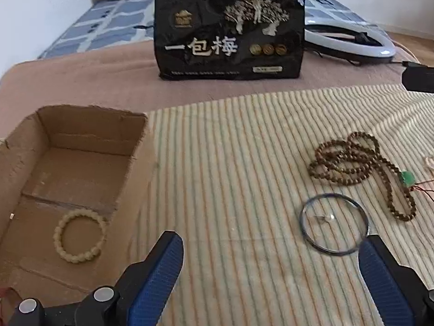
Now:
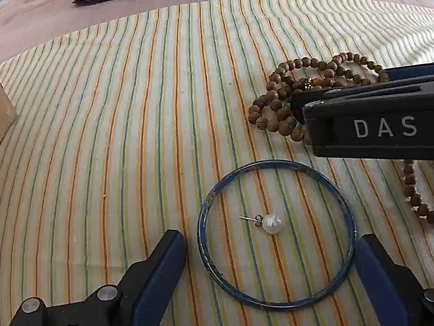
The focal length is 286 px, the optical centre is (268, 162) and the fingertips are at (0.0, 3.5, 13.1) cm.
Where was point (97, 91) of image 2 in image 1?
[217, 151]
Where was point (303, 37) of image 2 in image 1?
[331, 121]
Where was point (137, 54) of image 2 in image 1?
[235, 129]
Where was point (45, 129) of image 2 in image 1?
[188, 172]
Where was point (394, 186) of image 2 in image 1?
[382, 203]
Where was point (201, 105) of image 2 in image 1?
[284, 164]
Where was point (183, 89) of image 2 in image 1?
[271, 155]
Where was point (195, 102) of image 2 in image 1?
[280, 163]
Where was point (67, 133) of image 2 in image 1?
[208, 175]
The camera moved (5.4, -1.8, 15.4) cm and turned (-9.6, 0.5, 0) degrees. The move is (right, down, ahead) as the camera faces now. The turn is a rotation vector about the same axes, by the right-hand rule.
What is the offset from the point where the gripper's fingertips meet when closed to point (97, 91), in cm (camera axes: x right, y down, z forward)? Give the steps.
Match in image 1: (217, 151)
Lens distortion: too large to triangulate
Depth ≈ 16.1 cm
Right of the camera ≈ -11.3 cm
Down from the camera ≈ -4.7 cm
From the fingertips = (right, down, depth) - fingertips = (-11.3, -4.7, 16.1) - (0.0, 3.5, 13.1) = (-11.3, -8.2, 3.0) cm
If I closed now, would that point be between the fingertips? no
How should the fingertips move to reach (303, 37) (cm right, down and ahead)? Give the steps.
Match in image 1: (331, 121)
Lens distortion: too large to triangulate
Depth ≈ 21.3 cm
Right of the camera ≈ 2.8 cm
Down from the camera ≈ -10.0 cm
From the fingertips = (right, down, depth) - fingertips = (2.8, -10.0, 21.3) - (0.0, 3.5, 13.1) = (2.8, -13.5, 8.2) cm
If I closed now, would that point be between the fingertips? no
